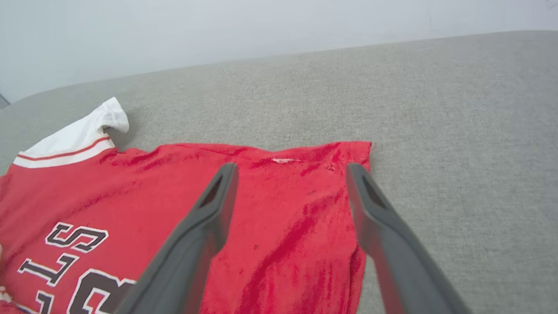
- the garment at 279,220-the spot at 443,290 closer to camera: the spot at 443,290
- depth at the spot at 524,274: 16.1 centimeters
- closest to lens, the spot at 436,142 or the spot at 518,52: the spot at 436,142
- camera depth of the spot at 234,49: 62.7 centimeters
